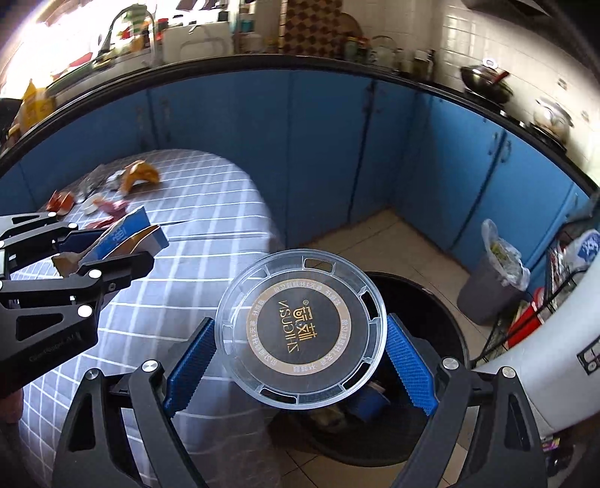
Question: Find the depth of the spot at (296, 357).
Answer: 0.110m

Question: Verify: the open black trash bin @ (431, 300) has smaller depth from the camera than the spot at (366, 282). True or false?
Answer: false

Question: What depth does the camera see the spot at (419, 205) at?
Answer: 1.107m

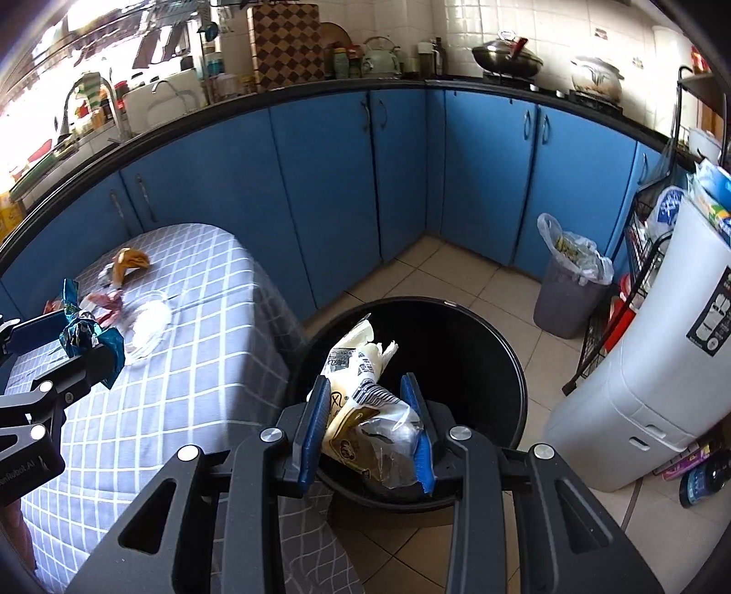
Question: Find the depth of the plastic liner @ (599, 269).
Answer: 0.664m

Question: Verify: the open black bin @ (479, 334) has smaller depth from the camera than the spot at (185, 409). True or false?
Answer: false

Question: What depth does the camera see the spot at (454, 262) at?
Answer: 1.231m

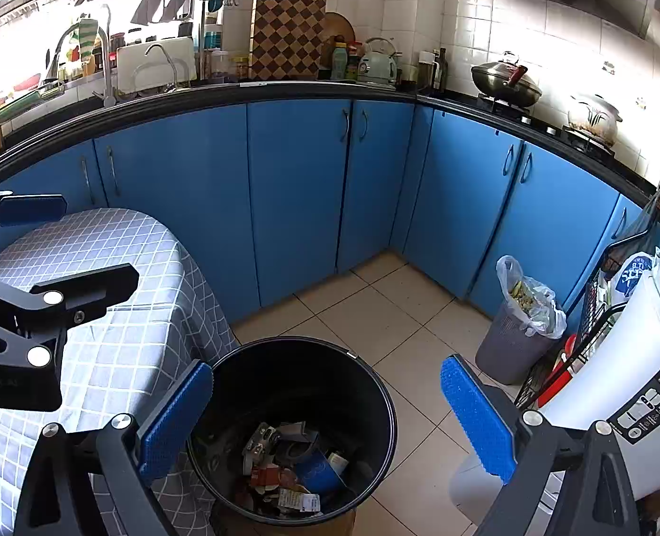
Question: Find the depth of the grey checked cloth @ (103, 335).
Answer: 0.233m

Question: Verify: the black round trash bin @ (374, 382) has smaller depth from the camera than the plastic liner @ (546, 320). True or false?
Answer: true

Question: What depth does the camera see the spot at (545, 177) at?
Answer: 0.732m

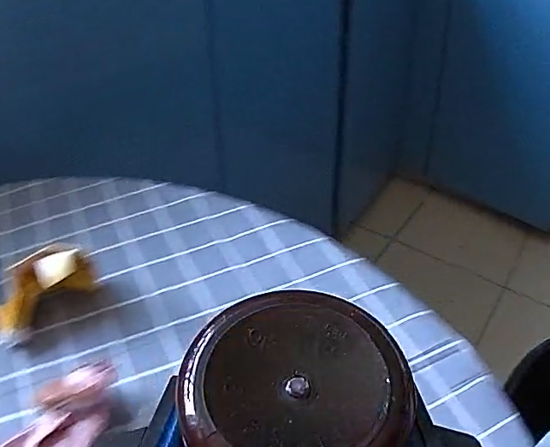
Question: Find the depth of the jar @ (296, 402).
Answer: 0.093m

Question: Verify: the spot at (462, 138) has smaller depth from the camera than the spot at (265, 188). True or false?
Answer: false

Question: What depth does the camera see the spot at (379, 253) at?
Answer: 1.242m

